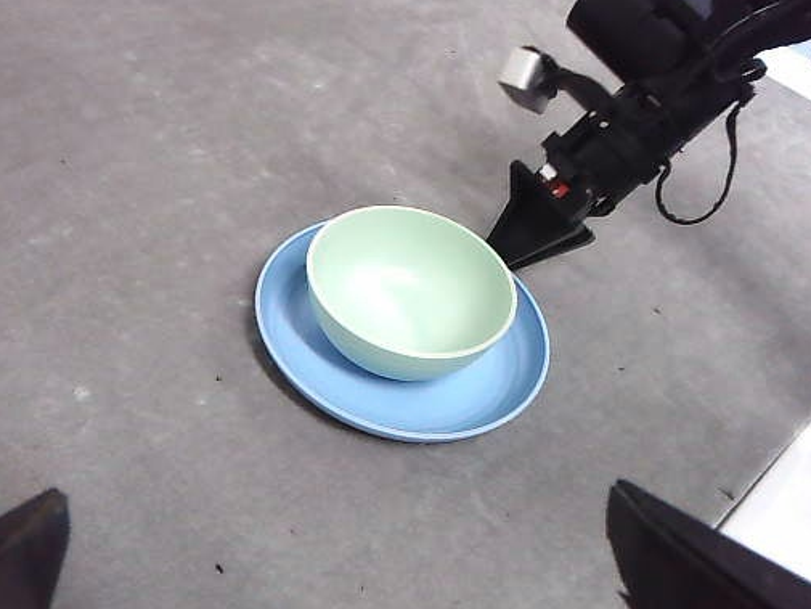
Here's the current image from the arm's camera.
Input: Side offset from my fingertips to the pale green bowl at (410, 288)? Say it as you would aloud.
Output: five centimetres to the right
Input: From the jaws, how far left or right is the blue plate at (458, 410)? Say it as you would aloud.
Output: seven centimetres to the right
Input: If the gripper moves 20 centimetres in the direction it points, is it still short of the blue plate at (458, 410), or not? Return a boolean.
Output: true
